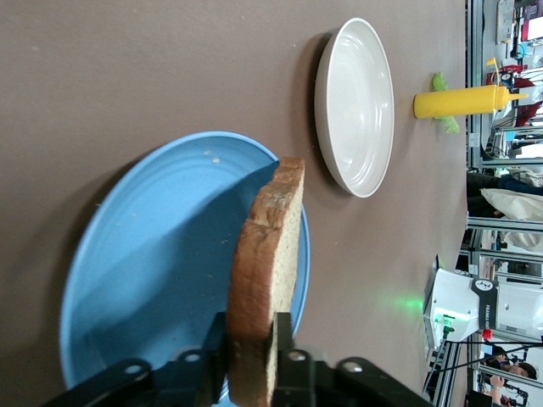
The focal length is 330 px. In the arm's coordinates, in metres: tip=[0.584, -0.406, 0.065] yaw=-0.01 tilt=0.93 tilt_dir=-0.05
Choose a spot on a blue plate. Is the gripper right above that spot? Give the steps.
Blue plate: at (144, 288)
Where the gripper would land: (175, 302)
Offset right in the picture ~ -0.020 m
Offset up in the picture ~ 0.015 m
Picture right, in the arm's axes = (cos(yaw), sin(yaw)) = (cos(-0.01), sin(-0.01)) = (1.000, -0.010)
Picture up, in the arm's axes = (-sin(yaw), cos(yaw)) = (0.010, 1.000)
Move = offset right * picture right + offset up * picture up = -0.020 * (1.000, -0.010) + 0.015 * (0.010, 1.000) = (-0.020, 0.015) m
Target = tip + move = (0.584, -0.406) + (-0.020, 0.015) = (0.564, -0.391) m
Distance to move = sqrt((-0.020)**2 + 0.015**2) = 0.025 m
Lined up (within 0.02 m)? 0.025 >= 0.02, so no
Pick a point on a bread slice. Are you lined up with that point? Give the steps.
Bread slice: at (265, 280)
Where the gripper would land: (175, 302)
Offset right in the picture ~ -0.019 m, after correcting for the viewing angle (in raw pixels, the point is right of the landing spot)
Offset up in the picture ~ 0.037 m
Picture right, in the arm's axes = (cos(yaw), sin(yaw)) = (cos(-0.01), sin(-0.01)) = (1.000, -0.010)
Picture up, in the arm's axes = (-sin(yaw), cos(yaw)) = (0.010, 1.000)
Move = offset right * picture right + offset up * picture up = -0.019 * (1.000, -0.010) + 0.037 * (0.010, 1.000) = (-0.019, 0.037) m
Target = tip + move = (0.584, -0.406) + (-0.019, 0.037) = (0.565, -0.369) m
Distance to move = sqrt((-0.019)**2 + 0.037**2) = 0.042 m
Lined up (within 0.02 m)? 0.042 >= 0.02, so no
